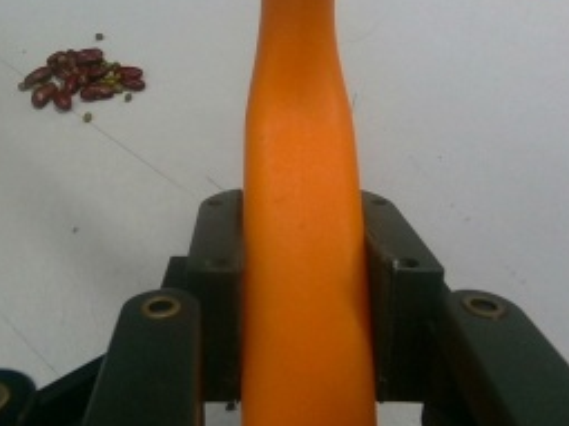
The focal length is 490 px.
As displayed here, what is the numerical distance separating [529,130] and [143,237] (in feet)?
0.675

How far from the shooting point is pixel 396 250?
3.25 inches

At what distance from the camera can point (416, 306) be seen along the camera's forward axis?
0.257 ft

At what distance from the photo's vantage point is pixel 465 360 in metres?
0.065

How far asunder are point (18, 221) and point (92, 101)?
8.0 cm

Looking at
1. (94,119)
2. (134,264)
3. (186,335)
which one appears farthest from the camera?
(94,119)

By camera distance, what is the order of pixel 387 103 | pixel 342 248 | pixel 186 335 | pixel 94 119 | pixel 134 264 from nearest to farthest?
pixel 186 335, pixel 342 248, pixel 134 264, pixel 94 119, pixel 387 103

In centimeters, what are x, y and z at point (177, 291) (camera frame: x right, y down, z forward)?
(-1.7, 1.2, 7.4)

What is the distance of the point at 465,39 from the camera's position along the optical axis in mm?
306

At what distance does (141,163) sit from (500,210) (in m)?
0.172

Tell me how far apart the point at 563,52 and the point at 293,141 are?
279mm

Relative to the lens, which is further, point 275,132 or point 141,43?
point 141,43

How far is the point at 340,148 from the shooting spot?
0.097 meters

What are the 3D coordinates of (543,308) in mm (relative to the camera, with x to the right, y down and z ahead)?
(105, 39, 206)

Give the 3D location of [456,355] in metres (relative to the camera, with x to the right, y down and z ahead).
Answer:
(0.023, 0.019, 0.068)

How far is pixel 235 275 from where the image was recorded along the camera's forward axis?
3.03 inches

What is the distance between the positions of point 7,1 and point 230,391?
0.330 meters

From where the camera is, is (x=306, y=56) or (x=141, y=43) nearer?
(x=306, y=56)

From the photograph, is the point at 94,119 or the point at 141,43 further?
the point at 141,43

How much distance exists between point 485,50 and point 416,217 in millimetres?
139

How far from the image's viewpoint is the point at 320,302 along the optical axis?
0.082 m

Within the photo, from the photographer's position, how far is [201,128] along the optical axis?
0.250 metres

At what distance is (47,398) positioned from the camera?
6.2cm
